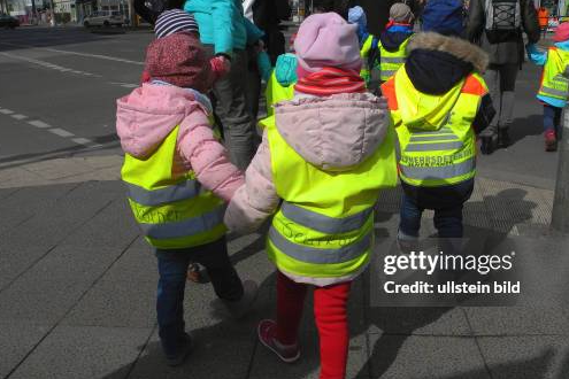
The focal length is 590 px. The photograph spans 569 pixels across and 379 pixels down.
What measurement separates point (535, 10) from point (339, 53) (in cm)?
482

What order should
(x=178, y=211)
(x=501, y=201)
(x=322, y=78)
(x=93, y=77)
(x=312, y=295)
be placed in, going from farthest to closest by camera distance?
(x=93, y=77) > (x=501, y=201) > (x=312, y=295) > (x=178, y=211) > (x=322, y=78)

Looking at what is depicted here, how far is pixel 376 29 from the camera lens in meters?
7.59

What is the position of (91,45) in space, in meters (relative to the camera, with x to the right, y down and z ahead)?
(-8.18, -6.11, 25.55)

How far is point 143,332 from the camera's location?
3047mm

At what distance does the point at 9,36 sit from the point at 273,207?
43200 mm

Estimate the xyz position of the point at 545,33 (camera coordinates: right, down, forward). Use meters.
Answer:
(11.22, -6.70, 25.19)

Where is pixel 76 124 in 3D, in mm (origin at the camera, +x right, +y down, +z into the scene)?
(-2942, -919, 8531)

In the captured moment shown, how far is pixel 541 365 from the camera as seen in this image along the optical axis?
8.77 feet

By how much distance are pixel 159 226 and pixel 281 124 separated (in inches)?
31.2

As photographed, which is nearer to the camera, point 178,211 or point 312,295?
point 178,211

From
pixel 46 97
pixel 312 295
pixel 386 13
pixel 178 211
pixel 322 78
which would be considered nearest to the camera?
pixel 322 78

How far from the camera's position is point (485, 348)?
9.29ft

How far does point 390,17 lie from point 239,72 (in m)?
3.22

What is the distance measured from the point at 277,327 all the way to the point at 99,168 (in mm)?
4019

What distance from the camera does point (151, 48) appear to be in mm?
2561

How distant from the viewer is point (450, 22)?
3411 millimetres

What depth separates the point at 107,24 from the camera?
53278mm

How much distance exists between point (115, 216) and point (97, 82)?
356 inches

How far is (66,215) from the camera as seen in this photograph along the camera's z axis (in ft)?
15.7

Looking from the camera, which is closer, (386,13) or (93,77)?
(386,13)

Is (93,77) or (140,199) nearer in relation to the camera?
(140,199)

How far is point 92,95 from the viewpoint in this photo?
11109 mm
